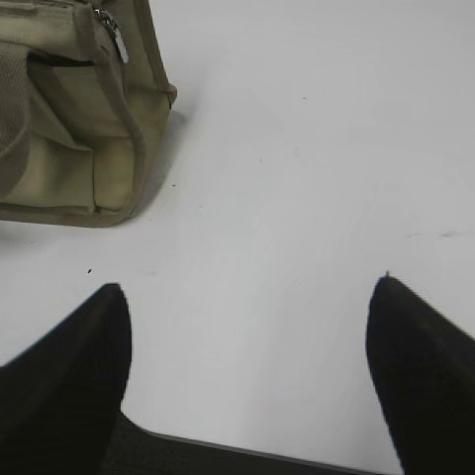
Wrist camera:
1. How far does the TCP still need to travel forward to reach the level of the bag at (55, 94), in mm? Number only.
222
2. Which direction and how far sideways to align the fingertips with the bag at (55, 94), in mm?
left by 120
